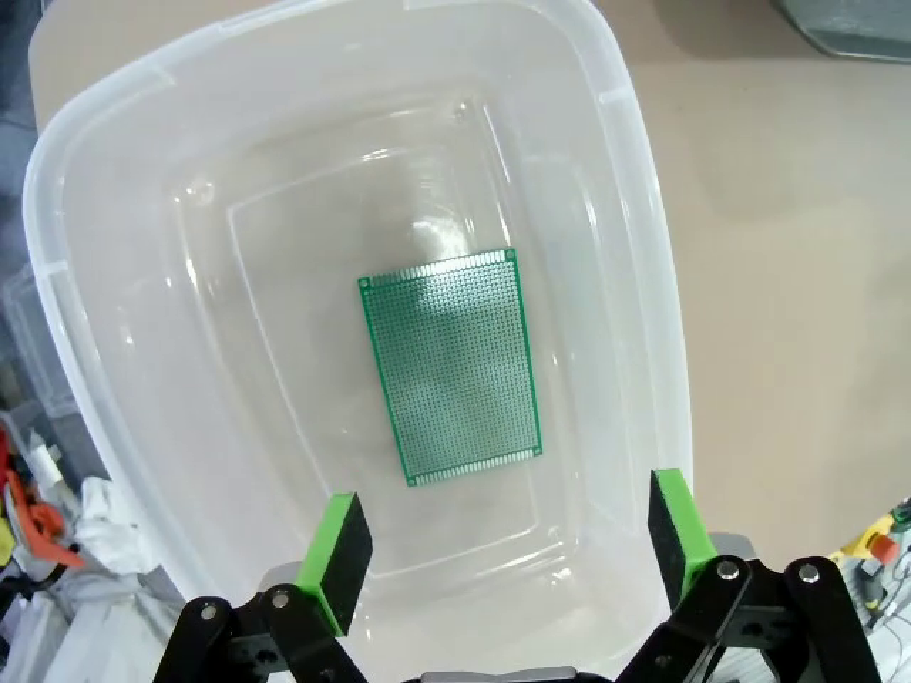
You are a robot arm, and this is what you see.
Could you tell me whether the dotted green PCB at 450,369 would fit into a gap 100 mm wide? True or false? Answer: true
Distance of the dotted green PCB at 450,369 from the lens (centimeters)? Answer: 27.4
